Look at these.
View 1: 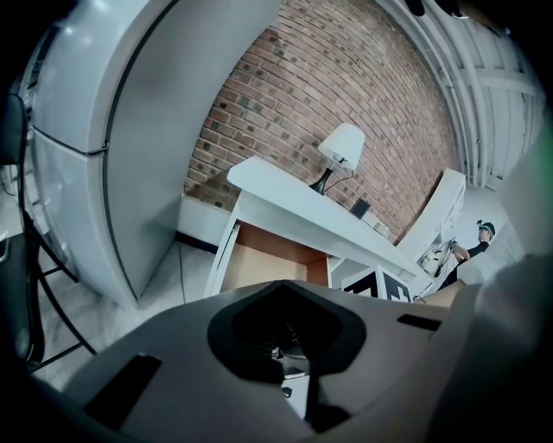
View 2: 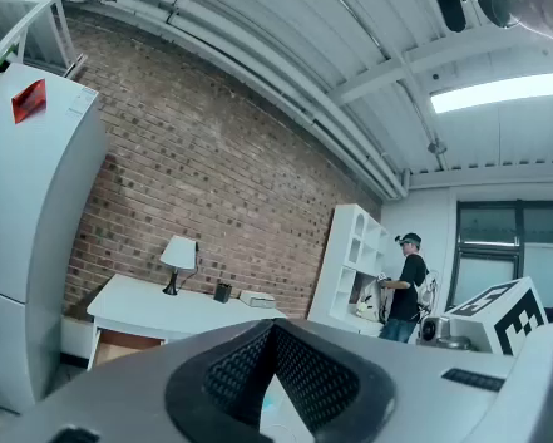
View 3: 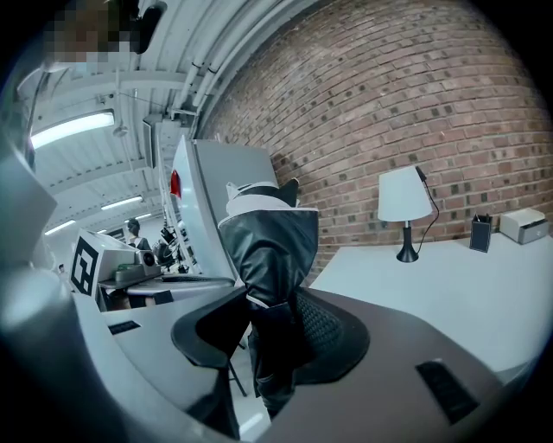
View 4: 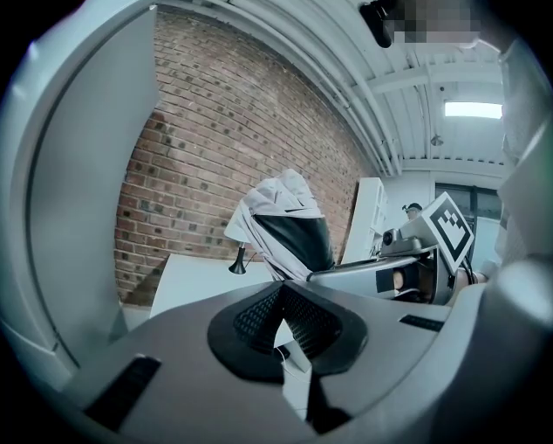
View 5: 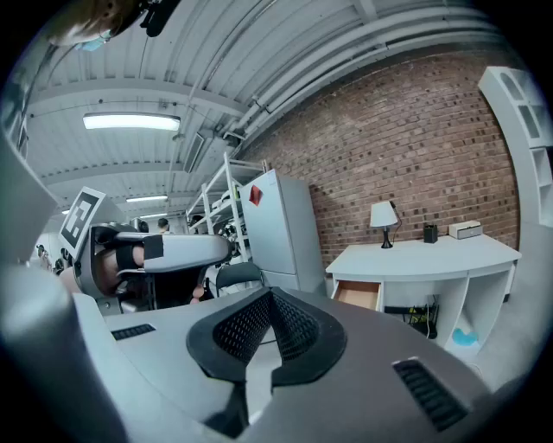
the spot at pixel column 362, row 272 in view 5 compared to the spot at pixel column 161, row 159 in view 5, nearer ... The spot at pixel column 362, row 272 in view 5.
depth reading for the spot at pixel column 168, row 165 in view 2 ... 114.9 centimeters.
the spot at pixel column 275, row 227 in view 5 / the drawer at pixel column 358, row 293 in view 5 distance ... 77.4 centimeters.
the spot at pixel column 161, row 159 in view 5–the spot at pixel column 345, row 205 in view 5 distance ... 322.2 centimeters.
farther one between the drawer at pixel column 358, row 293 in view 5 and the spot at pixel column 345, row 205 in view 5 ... The spot at pixel column 345, row 205 in view 5.
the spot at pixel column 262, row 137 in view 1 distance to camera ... 61.3 centimeters.
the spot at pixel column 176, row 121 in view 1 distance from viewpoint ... 29.5 centimeters.
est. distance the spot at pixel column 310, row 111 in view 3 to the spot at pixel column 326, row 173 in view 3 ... 38.7 centimeters.
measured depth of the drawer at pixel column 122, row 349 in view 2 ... 58.7 centimeters.
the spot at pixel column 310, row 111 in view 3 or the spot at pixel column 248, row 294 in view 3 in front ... The spot at pixel column 248, row 294 in view 3.
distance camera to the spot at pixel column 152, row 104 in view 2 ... 105.1 centimeters.
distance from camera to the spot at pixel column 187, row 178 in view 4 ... 59.3 centimeters.
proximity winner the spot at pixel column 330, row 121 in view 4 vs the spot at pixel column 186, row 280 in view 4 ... The spot at pixel column 186, row 280 in view 4.
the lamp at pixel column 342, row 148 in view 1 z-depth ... 48.7 centimeters.
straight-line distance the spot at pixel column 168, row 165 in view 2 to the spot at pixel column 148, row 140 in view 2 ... 21.9 centimeters.
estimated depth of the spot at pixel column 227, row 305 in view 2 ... 118.9 centimeters.
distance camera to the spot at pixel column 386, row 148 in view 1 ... 70.9 centimeters.
